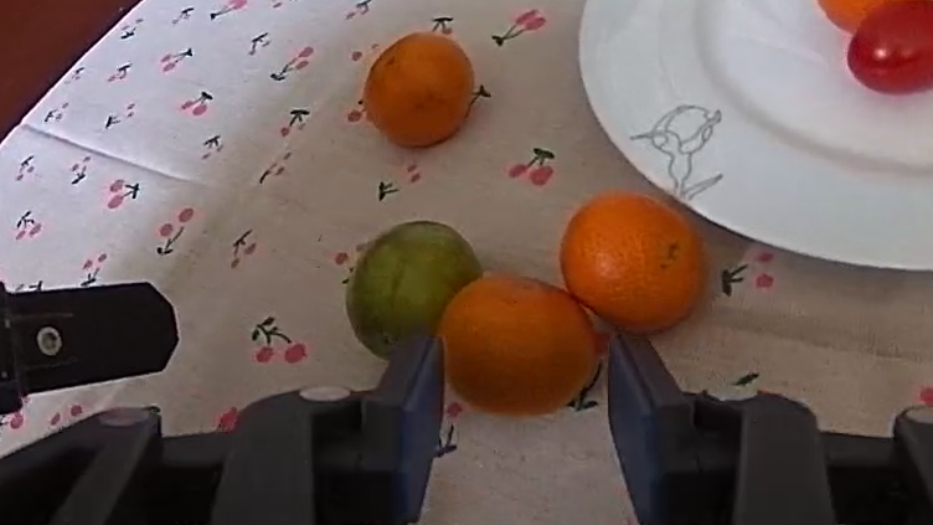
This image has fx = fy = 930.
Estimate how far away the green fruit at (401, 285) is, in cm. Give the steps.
Real size: about 3.1 cm
Edge pixels: (359, 338), (449, 228)
Size in pixels = sqrt((449 - 359)^2 + (338 - 228)^2) = 142 px
Distance = focal length * real size / size in pixels = 930 * 3.1 / 142 = 20.3 cm
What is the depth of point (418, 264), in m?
0.20
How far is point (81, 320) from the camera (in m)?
0.15
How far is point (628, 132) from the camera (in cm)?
21.5
